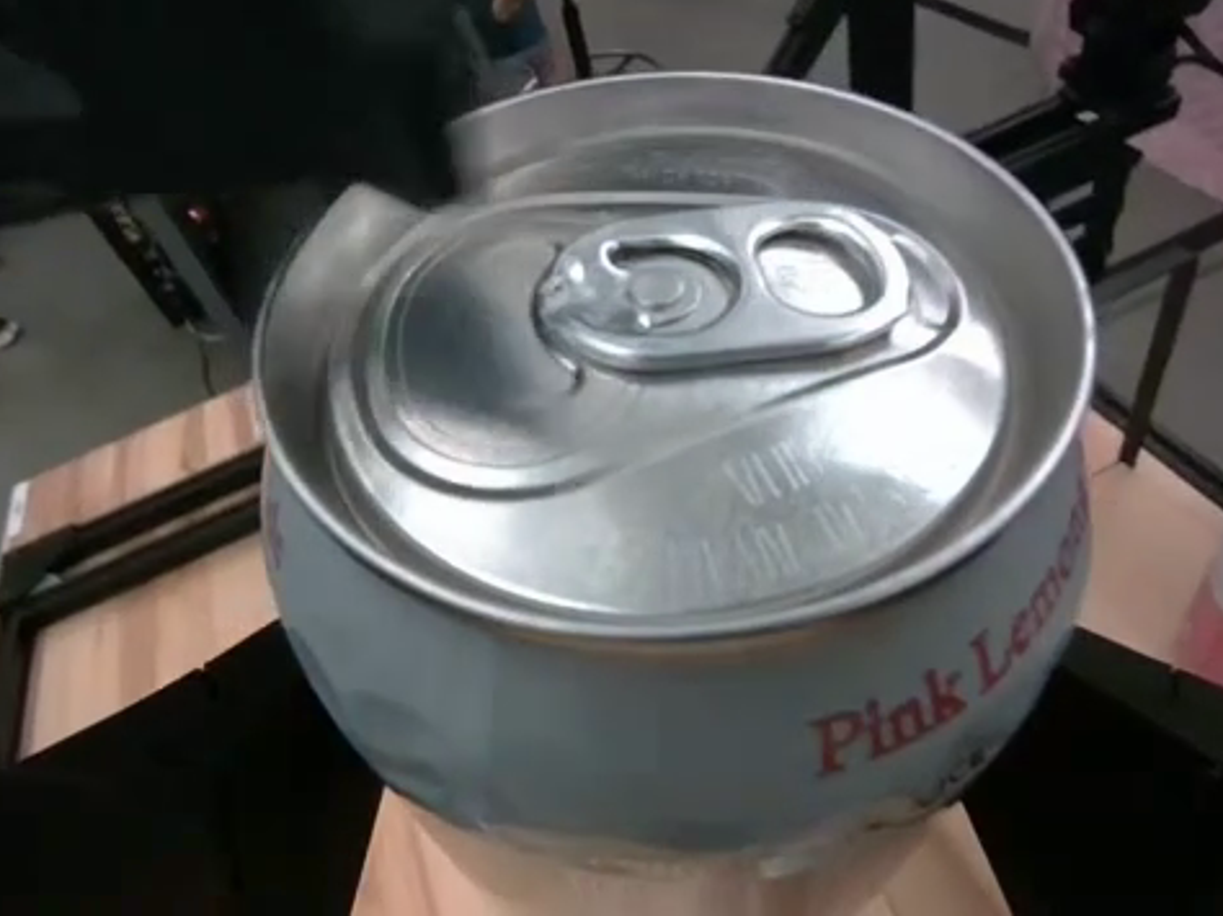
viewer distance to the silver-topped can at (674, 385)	5.9 centimeters
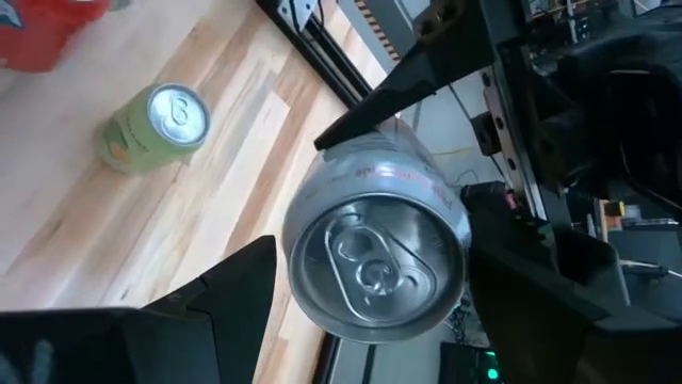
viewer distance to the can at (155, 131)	28.1 centimeters
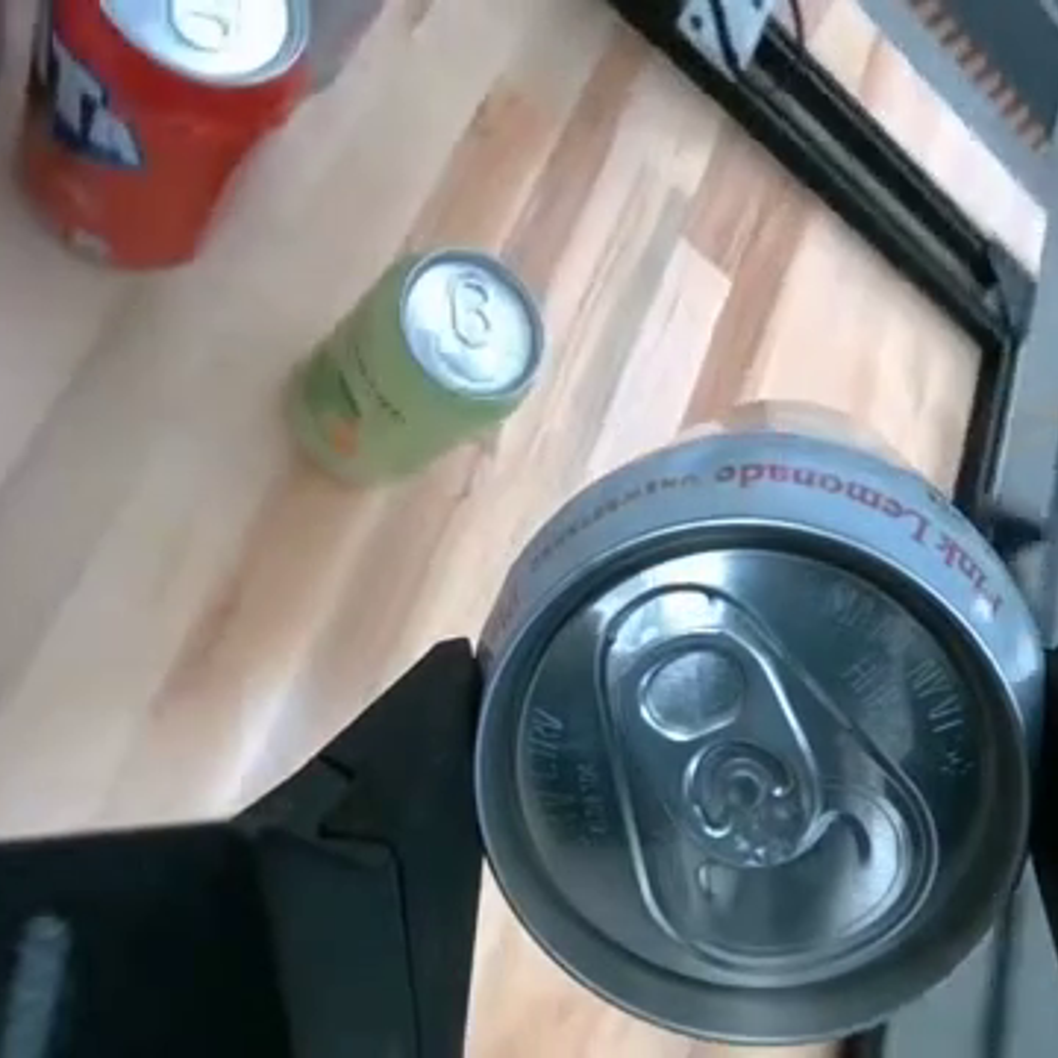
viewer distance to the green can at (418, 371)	32.2 centimeters
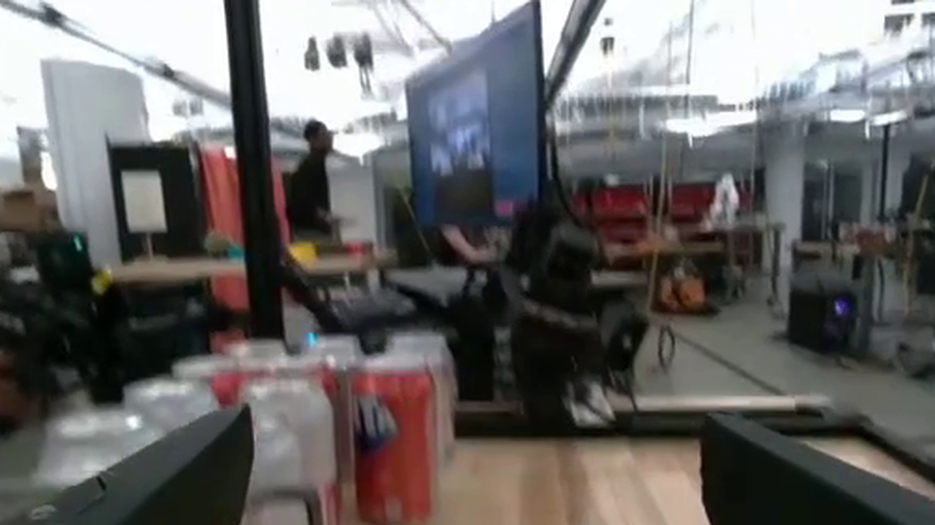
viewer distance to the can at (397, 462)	45.6 centimeters
